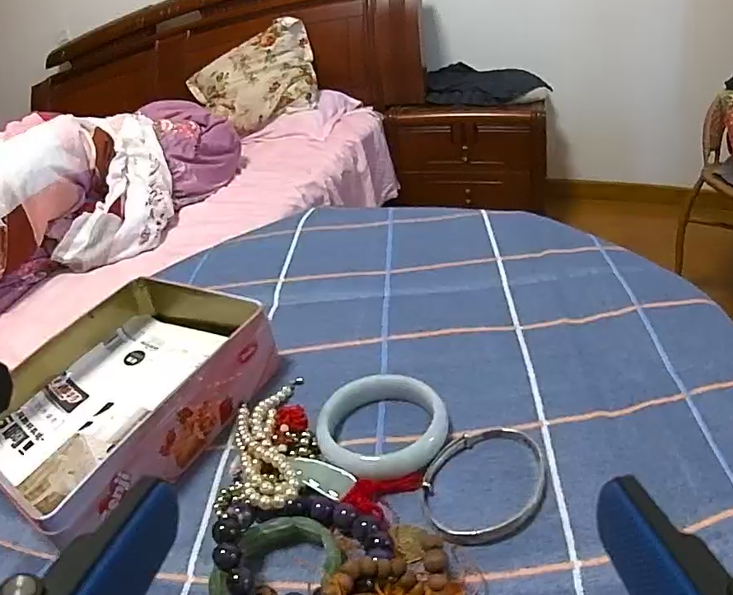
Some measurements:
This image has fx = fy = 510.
- Estimate the camera's range to point (480, 41). Answer in a sentence.
- The depth is 173.8cm.
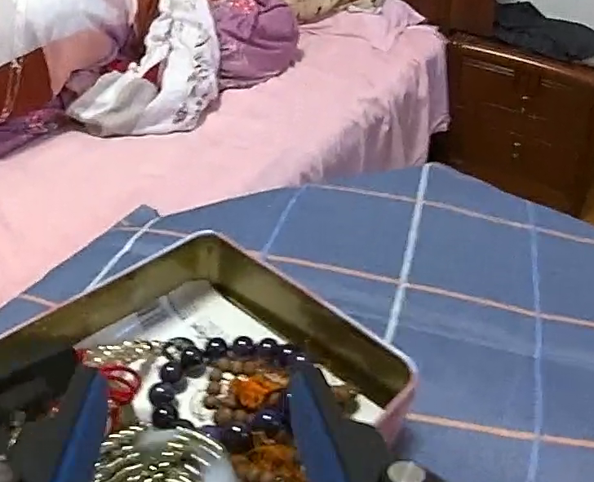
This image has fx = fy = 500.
- Estimate the camera's range to point (485, 457). Answer in a sentence.
- The depth is 21.8cm.
